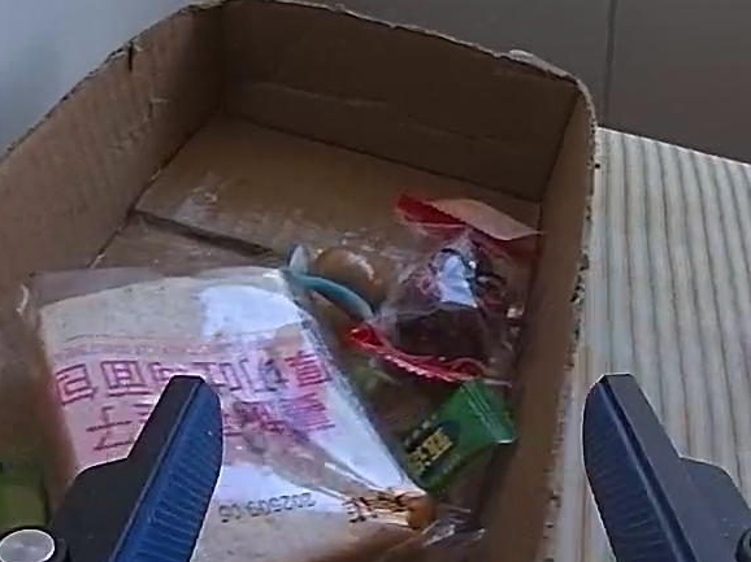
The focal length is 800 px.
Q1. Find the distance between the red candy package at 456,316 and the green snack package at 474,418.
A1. about 3.4 cm

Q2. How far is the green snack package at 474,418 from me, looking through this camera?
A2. about 21.3 cm

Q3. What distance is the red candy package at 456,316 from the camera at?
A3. about 23.4 cm

